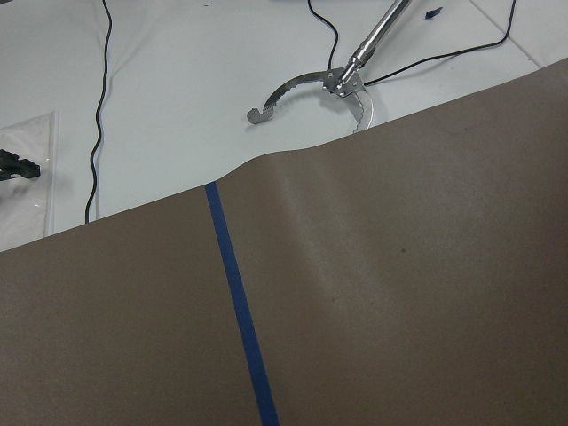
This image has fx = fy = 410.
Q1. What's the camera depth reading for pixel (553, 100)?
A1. 341 mm.

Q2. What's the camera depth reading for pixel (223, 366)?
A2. 271 mm.

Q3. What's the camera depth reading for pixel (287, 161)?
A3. 347 mm.

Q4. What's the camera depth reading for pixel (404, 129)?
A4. 350 mm.

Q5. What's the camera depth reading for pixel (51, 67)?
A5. 661 mm.

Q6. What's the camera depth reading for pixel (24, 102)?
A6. 625 mm.

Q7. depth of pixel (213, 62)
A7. 605 mm.

